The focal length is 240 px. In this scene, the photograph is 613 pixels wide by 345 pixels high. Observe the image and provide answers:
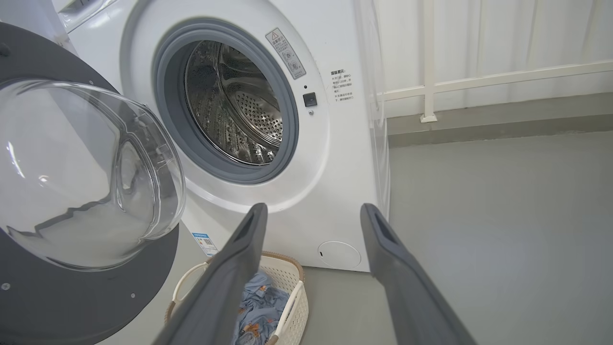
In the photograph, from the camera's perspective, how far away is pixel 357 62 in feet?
1.06

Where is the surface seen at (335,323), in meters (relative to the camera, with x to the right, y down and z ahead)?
(0.062, 0.313, 0.476)

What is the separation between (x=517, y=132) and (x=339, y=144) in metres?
0.93

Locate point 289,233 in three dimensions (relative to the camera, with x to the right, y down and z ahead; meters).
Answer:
(-0.037, 0.145, 0.545)

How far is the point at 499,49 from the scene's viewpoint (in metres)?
0.85

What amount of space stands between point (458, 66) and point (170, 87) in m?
1.04

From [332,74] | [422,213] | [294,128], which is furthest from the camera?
[422,213]

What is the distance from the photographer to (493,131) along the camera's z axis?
36.19 inches

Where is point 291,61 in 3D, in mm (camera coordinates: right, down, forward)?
(-21, -170, 362)

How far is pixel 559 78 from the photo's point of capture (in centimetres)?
88.6

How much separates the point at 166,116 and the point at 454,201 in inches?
30.93

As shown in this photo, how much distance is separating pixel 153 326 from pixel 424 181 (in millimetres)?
905

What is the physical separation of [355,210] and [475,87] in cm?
85.4

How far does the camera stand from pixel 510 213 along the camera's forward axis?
59.0 cm

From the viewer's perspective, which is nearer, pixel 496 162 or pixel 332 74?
pixel 332 74

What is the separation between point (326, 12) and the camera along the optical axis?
30.6 cm

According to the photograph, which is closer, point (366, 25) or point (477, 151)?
point (366, 25)

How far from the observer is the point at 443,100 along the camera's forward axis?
1.07 m

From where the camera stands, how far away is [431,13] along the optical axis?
82.5cm

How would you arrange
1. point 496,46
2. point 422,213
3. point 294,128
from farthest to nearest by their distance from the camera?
point 496,46
point 422,213
point 294,128

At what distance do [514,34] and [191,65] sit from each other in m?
1.09

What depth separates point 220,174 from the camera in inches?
20.56
